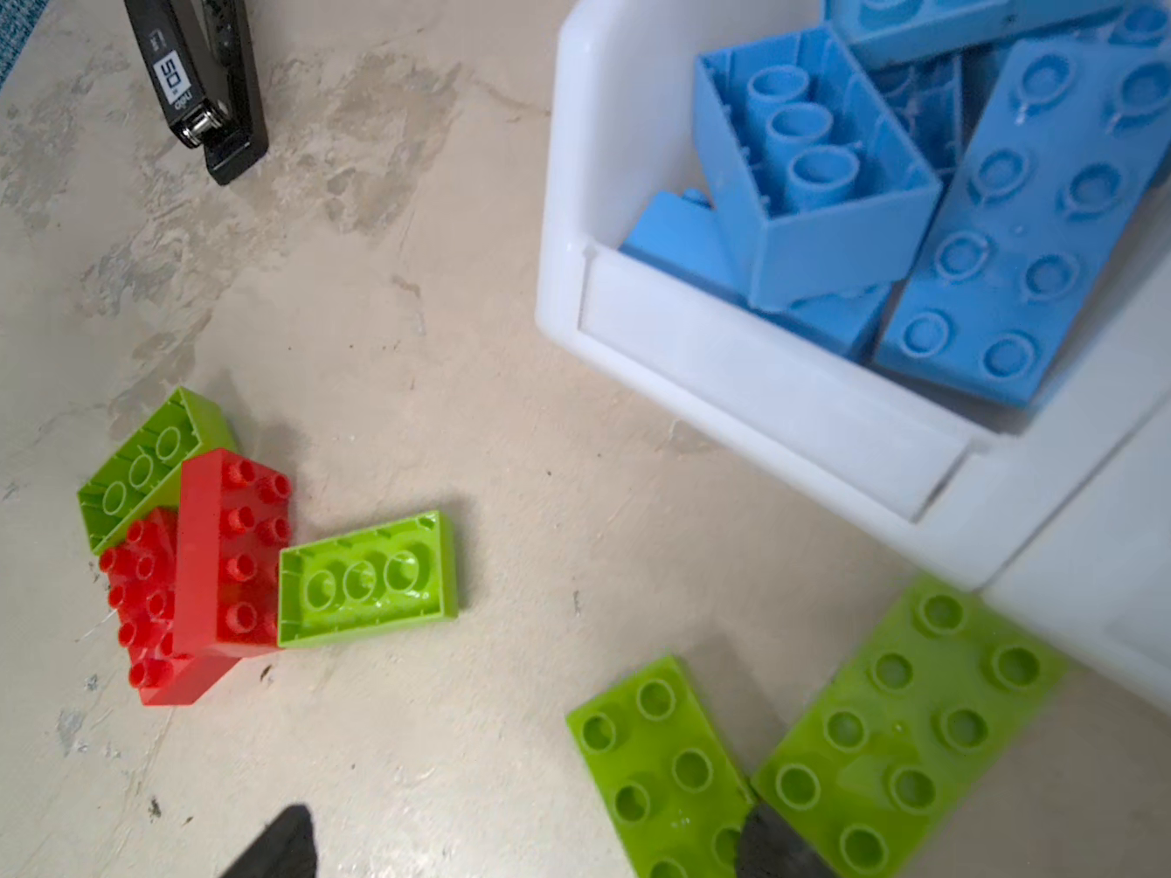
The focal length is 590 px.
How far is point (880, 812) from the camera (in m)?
0.128
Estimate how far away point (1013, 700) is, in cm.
12.5
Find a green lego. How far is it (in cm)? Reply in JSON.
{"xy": [674, 788], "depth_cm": 13.7}
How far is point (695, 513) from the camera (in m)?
0.168
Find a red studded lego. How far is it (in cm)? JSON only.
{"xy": [232, 526], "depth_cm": 19.8}
